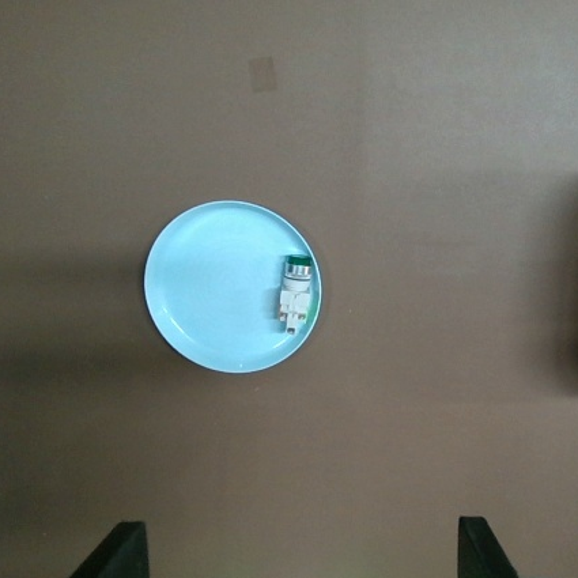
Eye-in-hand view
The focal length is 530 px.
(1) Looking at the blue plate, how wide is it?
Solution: I'd say 18.5cm.
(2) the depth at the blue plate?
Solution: Around 55.9cm.
